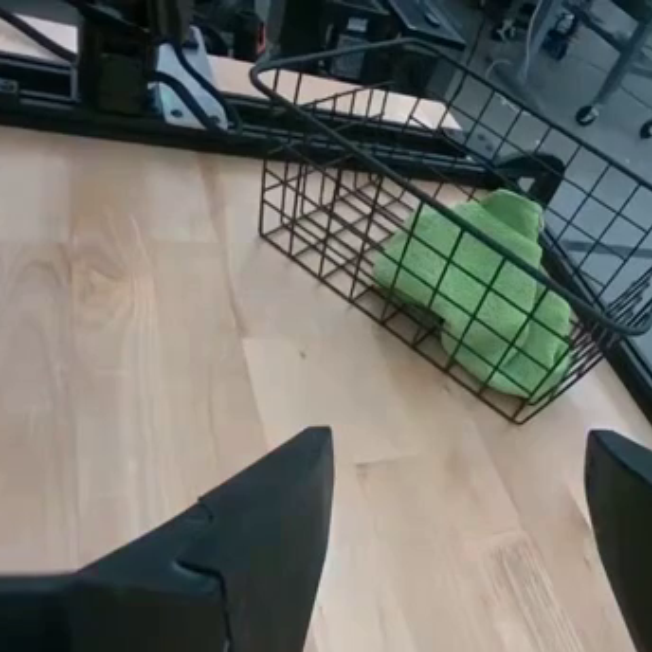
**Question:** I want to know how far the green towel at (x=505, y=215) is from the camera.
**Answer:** 424 millimeters

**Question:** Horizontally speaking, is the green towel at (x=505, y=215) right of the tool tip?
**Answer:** yes

